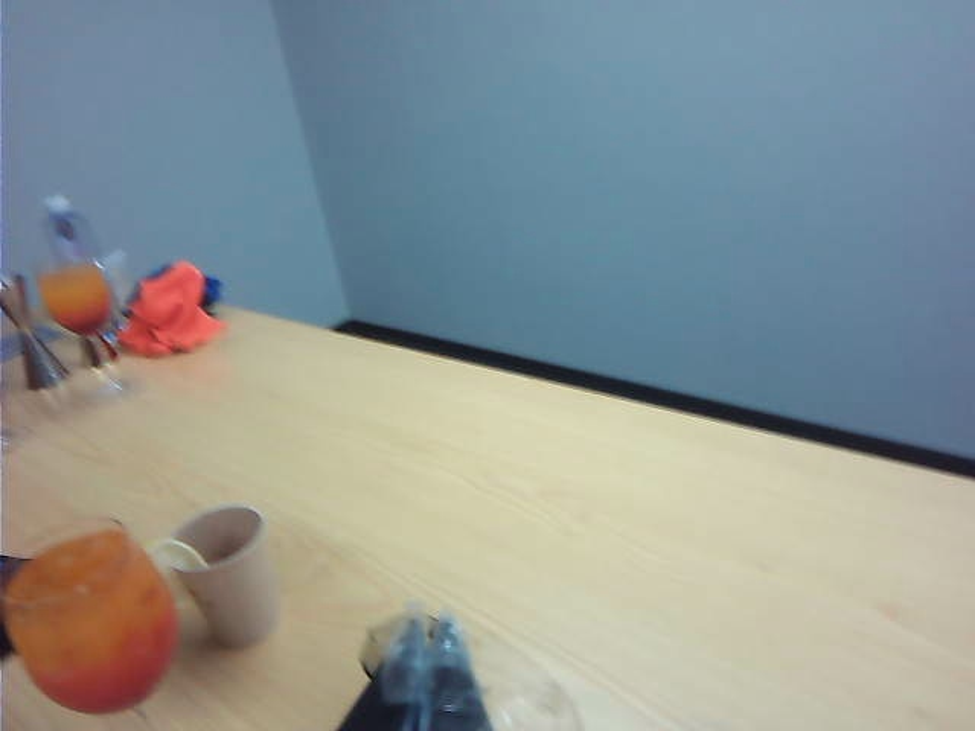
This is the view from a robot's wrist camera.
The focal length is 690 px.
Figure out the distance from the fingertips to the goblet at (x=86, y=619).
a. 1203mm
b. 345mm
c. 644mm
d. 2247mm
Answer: b. 345mm
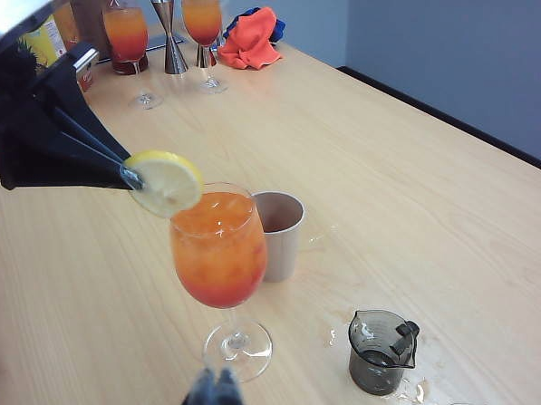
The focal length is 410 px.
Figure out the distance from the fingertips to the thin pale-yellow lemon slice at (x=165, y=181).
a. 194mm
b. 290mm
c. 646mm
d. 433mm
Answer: a. 194mm
